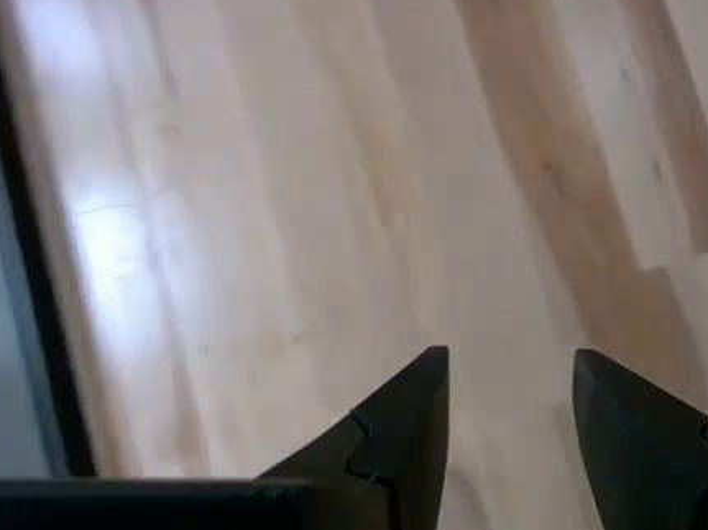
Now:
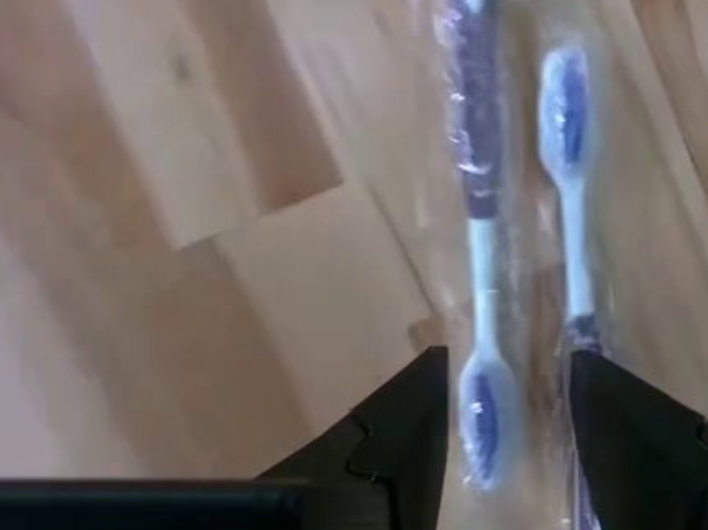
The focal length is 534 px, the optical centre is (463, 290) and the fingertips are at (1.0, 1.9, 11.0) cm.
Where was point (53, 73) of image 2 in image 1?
[588, 174]
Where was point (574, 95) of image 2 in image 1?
out of view
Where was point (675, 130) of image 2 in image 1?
out of view
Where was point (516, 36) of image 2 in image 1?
out of view
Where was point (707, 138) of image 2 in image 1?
out of view
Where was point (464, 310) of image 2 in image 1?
out of view
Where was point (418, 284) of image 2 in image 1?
out of view
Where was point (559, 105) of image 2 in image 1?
out of view
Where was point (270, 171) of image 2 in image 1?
[701, 230]
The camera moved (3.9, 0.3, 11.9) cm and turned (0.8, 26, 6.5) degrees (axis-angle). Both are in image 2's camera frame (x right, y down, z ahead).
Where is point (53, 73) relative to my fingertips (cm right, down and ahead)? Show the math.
In image 1: (588, 174)
Lens distortion: small
Corrected for the turn = (588, 174) rotated by (-0.8, -26, -6.5) degrees = (328, 182)
Parallax in x = 328 - 53 = 275 px
Pixels from centre = 328 - 463 = -135 px
Depth = (focal length * move right - pixels from centre * move ahead) / parallax = (534 * 3.9 - (-135) * 11.9) / 275 = (2082.6 - (-1606.5)) / 275 = 3689.1 / 275 = 13.4 cm
Right of the camera ~ -10.5 cm
Down from the camera ~ -5.5 cm
Offset = (right, down, depth) - fingertips = (-10.5, -5.5, 13.4) - (1.0, 1.9, 11.0) = (-11.5, -7.4, 2.4) cm
If I closed now, would that point be between the fingertips? no
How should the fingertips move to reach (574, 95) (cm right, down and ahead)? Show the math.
In image 1: out of view, so can't triangulate
Depth by eye ~ 14.4 cm
Right of the camera = (x - centre x) * depth / focal length = (574 - 463) * 14.4 / 534 = 3.0 cm
Down from the camera = (y - centre y) * depth / focal length = (95 - 290) * 14.4 / 534 = -5.3 cm
Offset = (right, down, depth) - fingertips = (3.0, -5.3, 14.4) - (1.0, 1.9, 11.0) = (2.0, -7.2, 3.4) cm
If I closed now, would that point be between the fingertips? no
